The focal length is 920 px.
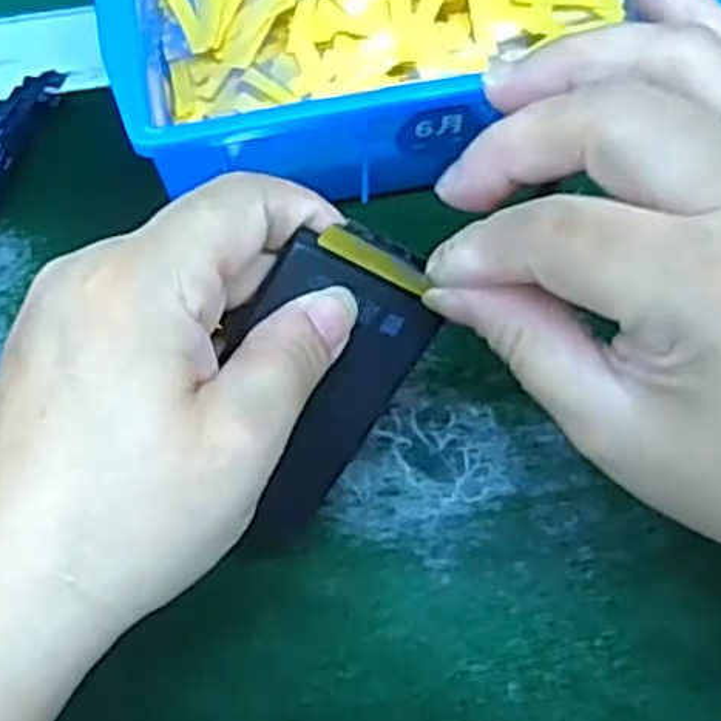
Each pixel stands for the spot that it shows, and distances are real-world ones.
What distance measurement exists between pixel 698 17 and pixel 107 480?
6.37 inches

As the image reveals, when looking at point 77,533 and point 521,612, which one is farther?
point 521,612

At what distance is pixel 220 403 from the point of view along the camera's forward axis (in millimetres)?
187

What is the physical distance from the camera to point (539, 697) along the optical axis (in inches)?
10.87

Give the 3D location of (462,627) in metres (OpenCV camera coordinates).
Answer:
(0.032, 0.083, 0.284)

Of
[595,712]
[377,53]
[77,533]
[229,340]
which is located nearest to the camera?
[77,533]

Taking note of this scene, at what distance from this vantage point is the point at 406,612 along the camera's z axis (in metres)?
0.285

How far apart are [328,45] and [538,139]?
16.1 cm

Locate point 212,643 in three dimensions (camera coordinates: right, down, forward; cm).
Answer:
(-4.6, 8.7, 27.8)

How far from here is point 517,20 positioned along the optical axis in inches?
13.11

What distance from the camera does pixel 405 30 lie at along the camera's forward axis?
334 mm

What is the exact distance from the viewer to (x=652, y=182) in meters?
0.179

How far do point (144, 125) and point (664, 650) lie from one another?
228 millimetres

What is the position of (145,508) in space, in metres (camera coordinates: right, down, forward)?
(-0.042, 0.029, 0.177)

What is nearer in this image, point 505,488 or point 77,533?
point 77,533

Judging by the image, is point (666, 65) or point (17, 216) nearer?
point (666, 65)

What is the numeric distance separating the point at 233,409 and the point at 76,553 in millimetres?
42

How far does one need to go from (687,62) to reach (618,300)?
5.2 centimetres

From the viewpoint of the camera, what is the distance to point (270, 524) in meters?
0.292

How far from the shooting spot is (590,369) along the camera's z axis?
0.197 meters

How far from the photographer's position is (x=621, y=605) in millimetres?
287

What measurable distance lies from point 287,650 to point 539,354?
13.2 centimetres

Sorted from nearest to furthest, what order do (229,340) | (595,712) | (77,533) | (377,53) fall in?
(77,533) → (229,340) → (595,712) → (377,53)
